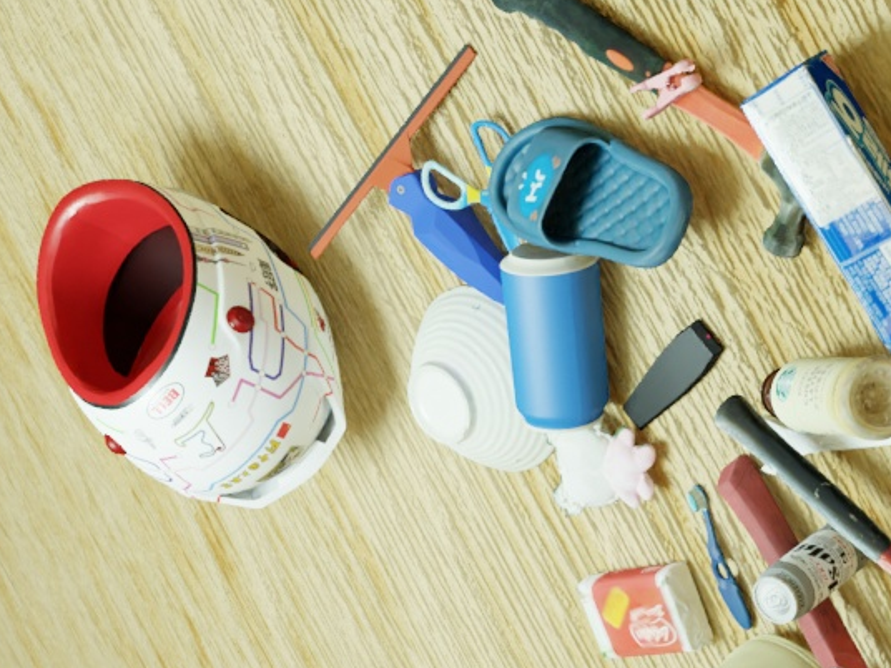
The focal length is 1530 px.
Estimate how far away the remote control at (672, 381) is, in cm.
123.3
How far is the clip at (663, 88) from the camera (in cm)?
108.7
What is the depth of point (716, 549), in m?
1.259
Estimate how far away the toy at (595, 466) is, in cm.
129.5
